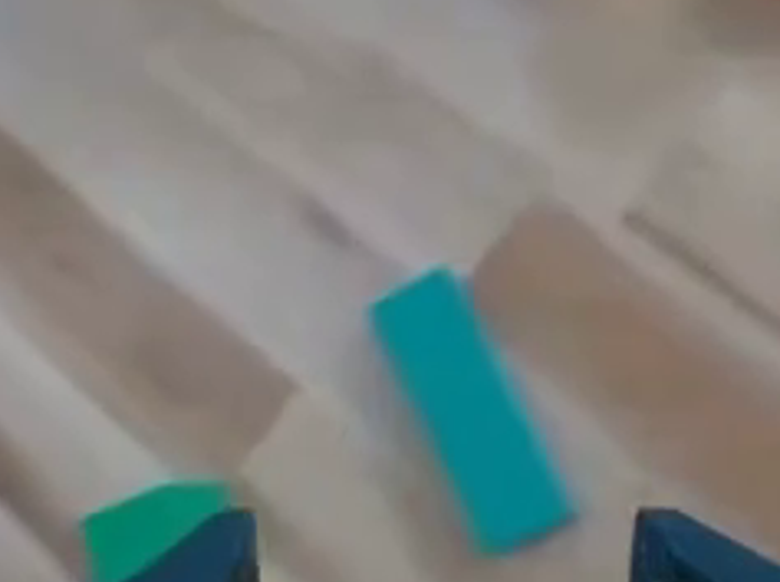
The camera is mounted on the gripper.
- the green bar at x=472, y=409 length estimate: 2.9 in
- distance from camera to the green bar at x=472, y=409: 10.8 in
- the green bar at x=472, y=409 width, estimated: 1.0 in
